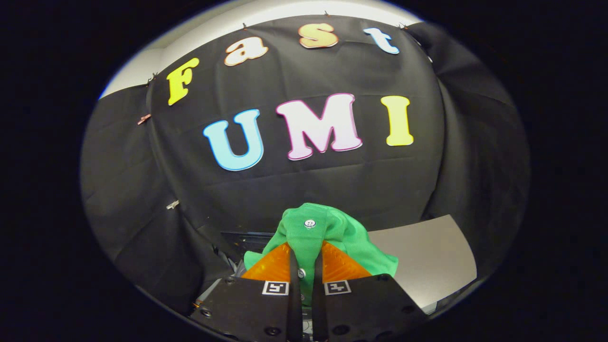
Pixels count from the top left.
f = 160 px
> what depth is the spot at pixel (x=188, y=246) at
840 millimeters.
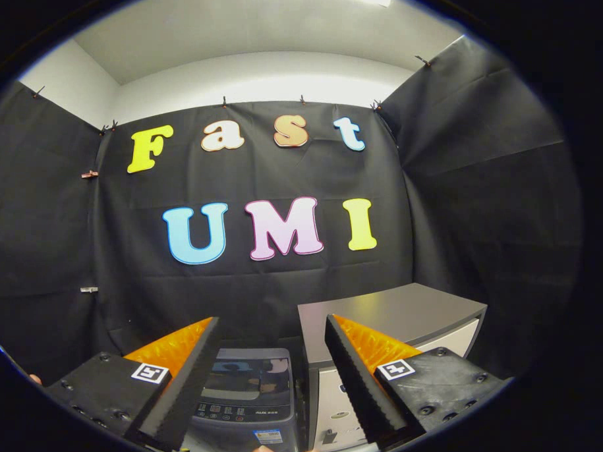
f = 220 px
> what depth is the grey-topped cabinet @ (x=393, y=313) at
417 millimeters.
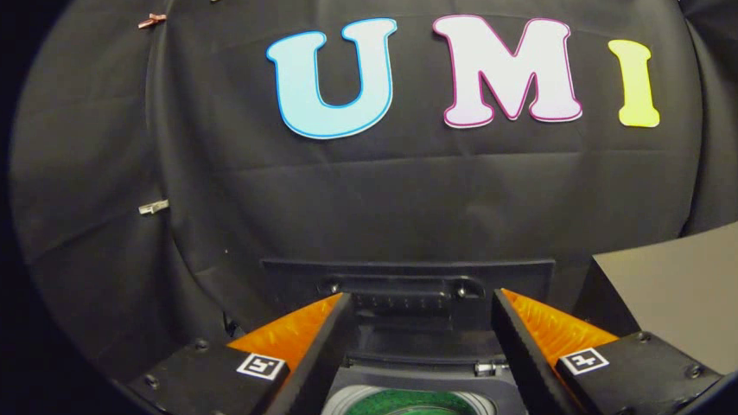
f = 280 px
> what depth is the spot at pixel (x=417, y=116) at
596 millimeters.
